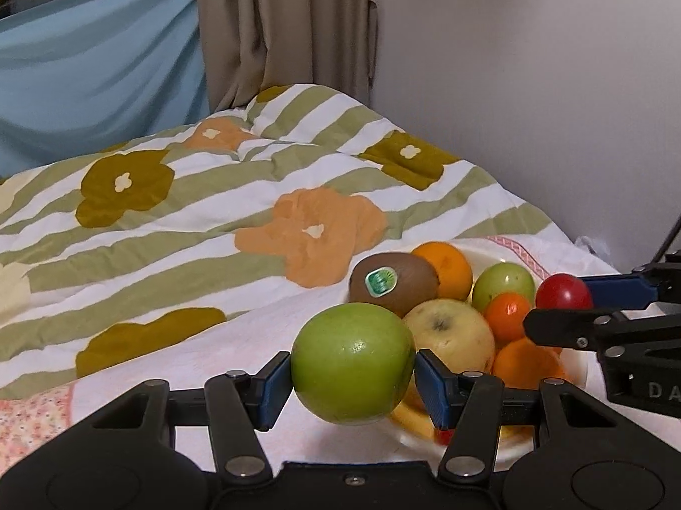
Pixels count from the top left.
- If I push the tomato at (559, 291) from its left side, will it move toward the centre or away from the centre of the photo?
- Away from the centre.
- Which fits the blank to make this false, farther from or closer to: 'the kiwi at (395, 282) is ___ the camera than the tomato at (559, 291)'?
- Closer to.
- If a vertical line is drawn on the image halfway between the green apple at (354, 352) and the tomato at (559, 291), is the tomato at (559, 291) to its left or right?
- Right.
- Towing the kiwi at (395, 282) and the green apple at (354, 352) away from the lens together, is the kiwi at (395, 282) the trailing one?
- No.
